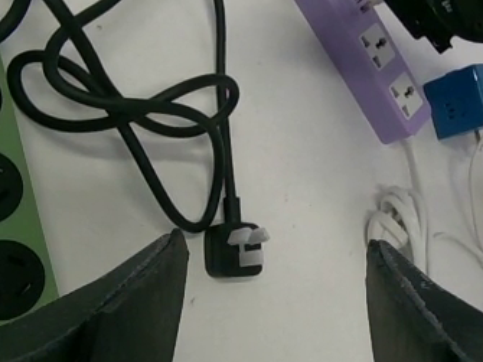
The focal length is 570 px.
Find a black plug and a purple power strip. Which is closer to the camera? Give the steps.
Black plug: at (234, 254), depth ≈ 36.0 cm
Purple power strip: at (349, 28), depth ≈ 46.0 cm
Compare the depths: 36.0 < 46.0
Closer: black plug
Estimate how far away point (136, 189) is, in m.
0.343
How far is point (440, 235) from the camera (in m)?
0.534
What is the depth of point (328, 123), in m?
0.465
